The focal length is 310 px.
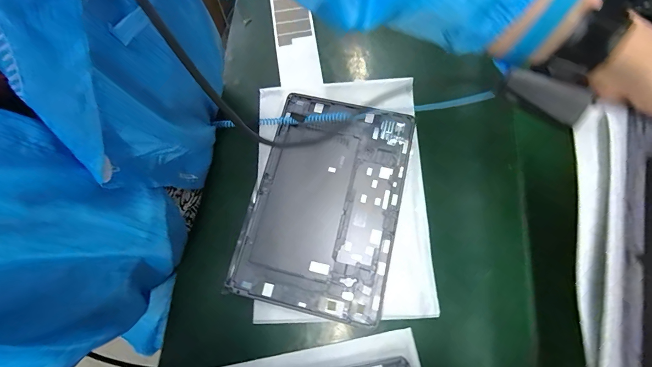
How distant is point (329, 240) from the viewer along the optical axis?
1.184 ft

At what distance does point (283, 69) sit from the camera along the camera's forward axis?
1.417 feet

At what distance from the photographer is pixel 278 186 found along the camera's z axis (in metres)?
0.381

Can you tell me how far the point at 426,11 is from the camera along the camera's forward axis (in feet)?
0.880

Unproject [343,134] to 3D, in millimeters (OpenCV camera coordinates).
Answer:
(22, -62, 394)

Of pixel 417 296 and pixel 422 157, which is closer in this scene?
pixel 417 296

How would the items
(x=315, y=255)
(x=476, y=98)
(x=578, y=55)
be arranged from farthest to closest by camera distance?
(x=315, y=255)
(x=476, y=98)
(x=578, y=55)

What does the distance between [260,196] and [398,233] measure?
16.8cm

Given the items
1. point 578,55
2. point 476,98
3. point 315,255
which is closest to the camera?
point 578,55

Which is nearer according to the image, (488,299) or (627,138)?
(627,138)

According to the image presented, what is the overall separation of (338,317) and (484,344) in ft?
0.529

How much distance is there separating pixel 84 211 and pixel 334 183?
24.8 centimetres

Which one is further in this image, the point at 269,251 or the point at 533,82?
the point at 269,251

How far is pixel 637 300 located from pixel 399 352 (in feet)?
0.668

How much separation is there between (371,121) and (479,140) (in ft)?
0.454

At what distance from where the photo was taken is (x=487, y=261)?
0.347 meters

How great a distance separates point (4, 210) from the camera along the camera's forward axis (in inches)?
6.05

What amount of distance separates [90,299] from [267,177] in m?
0.209

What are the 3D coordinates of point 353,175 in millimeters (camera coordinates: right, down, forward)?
(34, -10, 384)

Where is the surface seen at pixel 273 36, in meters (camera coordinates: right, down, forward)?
(-0.076, -0.212, 0.452)

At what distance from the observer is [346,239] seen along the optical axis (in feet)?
1.181

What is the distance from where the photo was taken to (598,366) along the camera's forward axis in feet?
0.813

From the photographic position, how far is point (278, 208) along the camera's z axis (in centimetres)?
37.4
